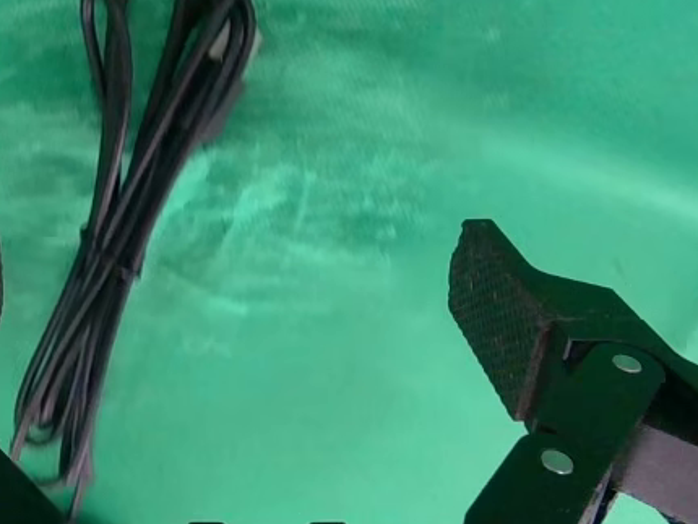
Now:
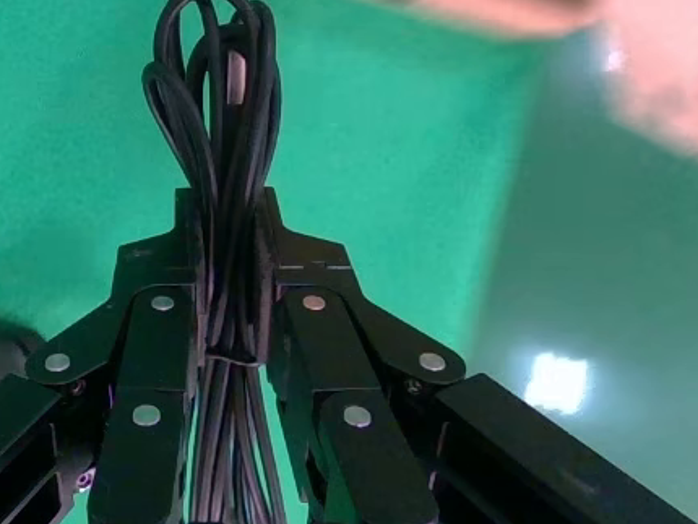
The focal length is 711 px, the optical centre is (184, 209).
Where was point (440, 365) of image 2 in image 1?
on the gripper
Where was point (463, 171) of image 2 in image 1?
out of view
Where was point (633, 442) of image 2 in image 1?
out of view
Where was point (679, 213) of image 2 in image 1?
out of view
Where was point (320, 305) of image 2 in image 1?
on the gripper
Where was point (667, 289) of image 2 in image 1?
out of view
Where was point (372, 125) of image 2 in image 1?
out of view
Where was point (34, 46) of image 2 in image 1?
out of view
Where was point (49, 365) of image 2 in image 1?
on the gripper
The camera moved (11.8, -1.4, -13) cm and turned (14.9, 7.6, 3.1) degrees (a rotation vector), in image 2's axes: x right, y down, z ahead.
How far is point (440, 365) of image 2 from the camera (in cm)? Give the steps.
Match in image 1: it moves with the camera, so can't triangulate
Depth by eye ≈ 10.1 cm
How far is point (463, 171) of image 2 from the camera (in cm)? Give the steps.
Match in image 1: out of view, so can't triangulate
Depth by eye ≈ 40.3 cm
